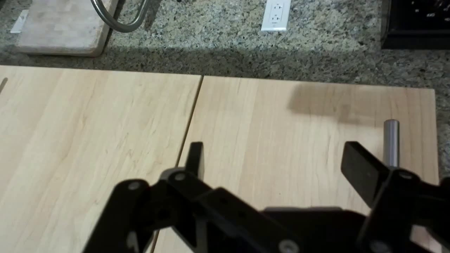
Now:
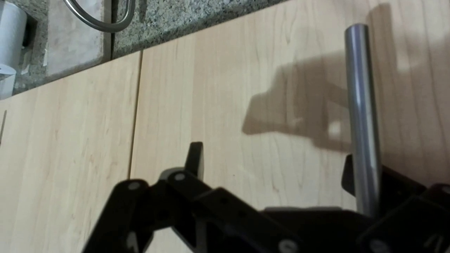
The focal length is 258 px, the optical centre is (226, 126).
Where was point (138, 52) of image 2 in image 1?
[199, 76]
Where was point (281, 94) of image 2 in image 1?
[325, 145]
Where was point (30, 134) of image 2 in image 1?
[44, 111]
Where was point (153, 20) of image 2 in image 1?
[159, 33]
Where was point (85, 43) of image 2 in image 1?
[78, 28]
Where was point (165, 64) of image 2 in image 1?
[226, 94]
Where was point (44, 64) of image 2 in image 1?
[12, 31]
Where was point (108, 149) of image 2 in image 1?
[152, 149]
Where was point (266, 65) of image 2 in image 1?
[315, 122]
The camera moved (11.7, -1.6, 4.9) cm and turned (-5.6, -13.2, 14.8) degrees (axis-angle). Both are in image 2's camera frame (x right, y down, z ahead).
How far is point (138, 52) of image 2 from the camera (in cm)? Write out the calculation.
Match in image 1: (199, 76)
Lens distortion: small
Without the rotation = (199, 76) rotated by (5.6, 13.2, -14.8) degrees = (243, 51)
Shift in x = 243 - 138 = 105 px
Pixels from centre = 243 - 226 = 17 px
Depth = (focal length · move right - pixels from centre · move ahead) / shift = (258 · 11.7 - 17 · 4.9) / 105 = (3018.6 - 83.3) / 105 = 2935.3 / 105 = 28.0 cm
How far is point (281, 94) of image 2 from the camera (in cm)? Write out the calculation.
Match in image 1: (325, 145)
Lens distortion: small
Without the rotation = (325, 145) rotated by (5.6, 13.2, -14.8) degrees = (399, 83)
Shift in x = 399 - 281 = 118 px
Pixels from centre = 399 - 226 = 173 px
Depth = (focal length · move right - pixels from centre · move ahead) / shift = (258 · 11.7 - 173 · 4.9) / 118 = (3018.6 - 847.7) / 118 = 2170.9 / 118 = 18.4 cm
